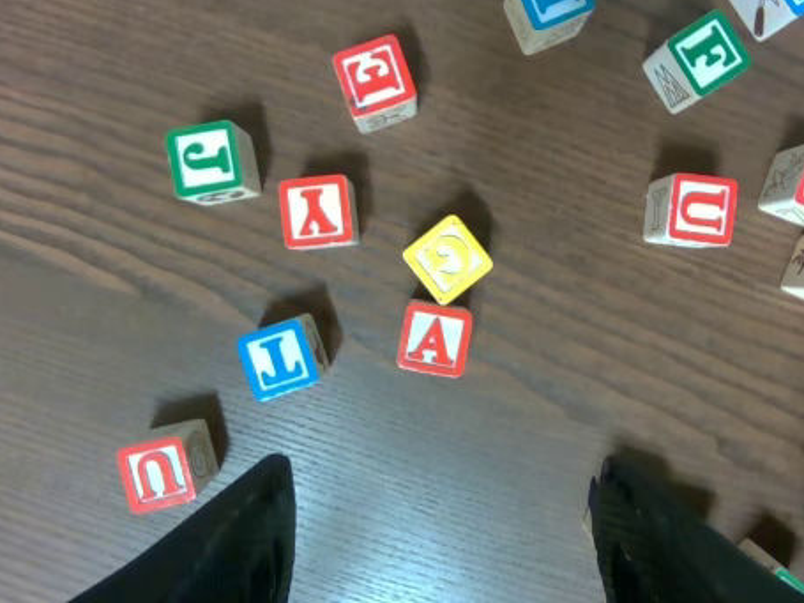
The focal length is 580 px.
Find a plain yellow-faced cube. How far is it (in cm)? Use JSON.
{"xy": [446, 257], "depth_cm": 25.6}
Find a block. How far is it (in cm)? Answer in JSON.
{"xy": [214, 168], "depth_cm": 25.2}
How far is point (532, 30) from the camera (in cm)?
25.5
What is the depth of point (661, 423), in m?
0.29
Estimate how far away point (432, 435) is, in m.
0.29
